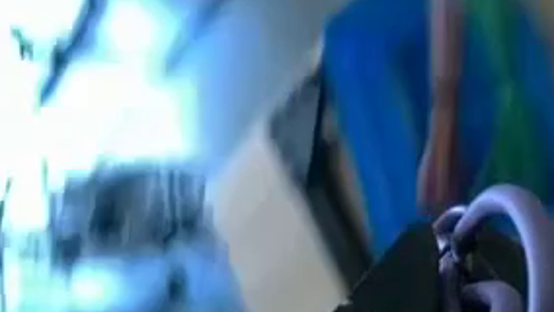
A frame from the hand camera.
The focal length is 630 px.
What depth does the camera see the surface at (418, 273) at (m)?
0.082 metres
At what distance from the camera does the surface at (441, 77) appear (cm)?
31.6 centimetres
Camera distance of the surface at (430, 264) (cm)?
8.5 centimetres
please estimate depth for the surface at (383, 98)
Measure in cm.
35.7 centimetres
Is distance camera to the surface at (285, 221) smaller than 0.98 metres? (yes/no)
yes
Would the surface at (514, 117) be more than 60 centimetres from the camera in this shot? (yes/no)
no
